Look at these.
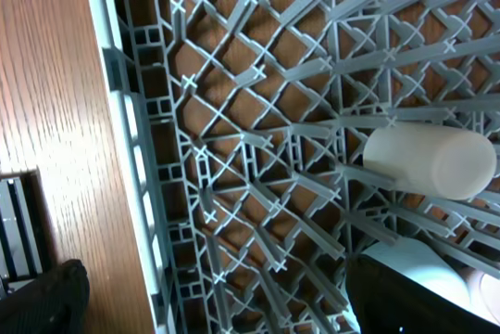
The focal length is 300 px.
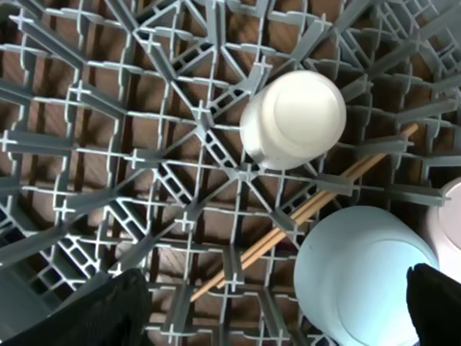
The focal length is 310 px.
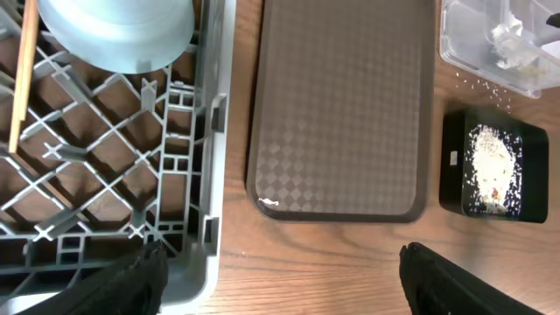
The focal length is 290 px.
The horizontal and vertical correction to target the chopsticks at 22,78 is 21 centimetres left and 3 centimetres up.
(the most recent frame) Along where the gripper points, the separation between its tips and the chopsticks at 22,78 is 16 centimetres.
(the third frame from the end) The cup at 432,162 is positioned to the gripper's right.
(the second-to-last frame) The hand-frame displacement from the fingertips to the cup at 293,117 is 1 centimetre right, 2 centimetres up and 13 centimetres forward.
